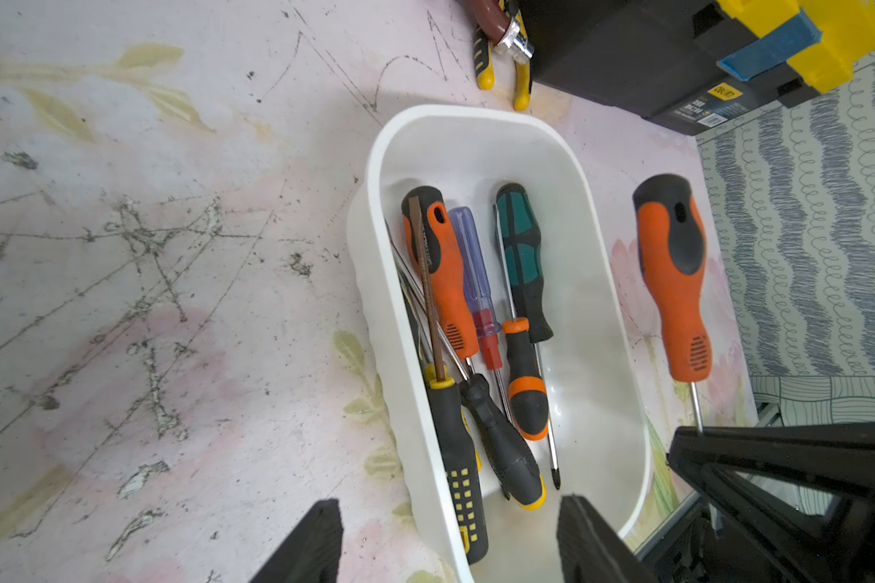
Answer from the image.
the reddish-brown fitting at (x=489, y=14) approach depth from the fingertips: 0.284 m.
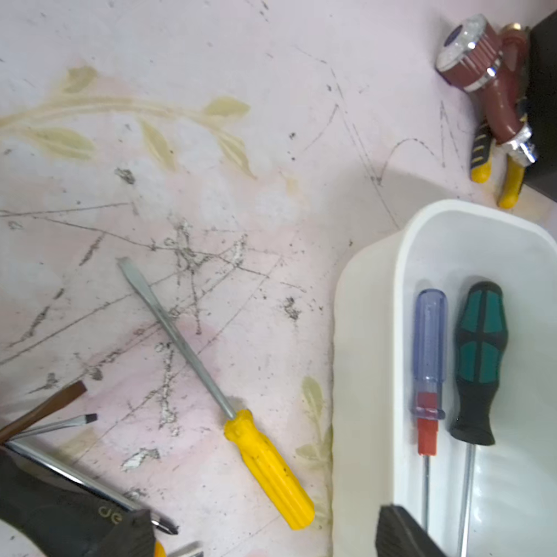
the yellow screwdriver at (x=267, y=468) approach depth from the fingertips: 0.076 m.
